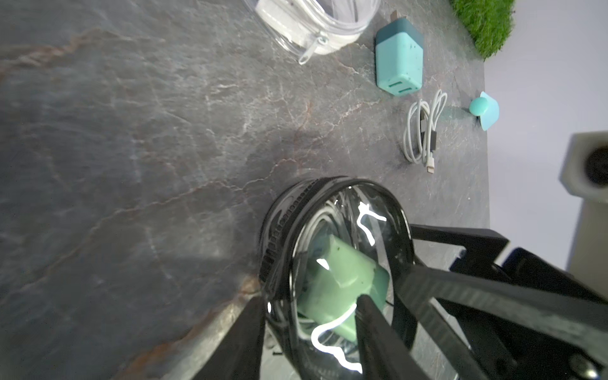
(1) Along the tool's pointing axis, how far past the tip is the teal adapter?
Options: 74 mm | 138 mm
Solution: 138 mm
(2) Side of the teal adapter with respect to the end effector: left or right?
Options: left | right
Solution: right
